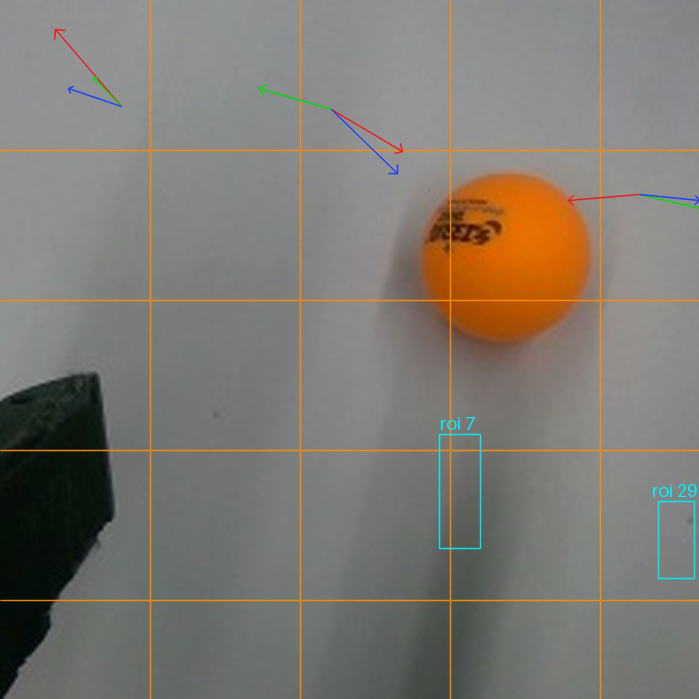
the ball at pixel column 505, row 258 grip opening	1.5 inches
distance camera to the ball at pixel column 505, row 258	5.5 inches
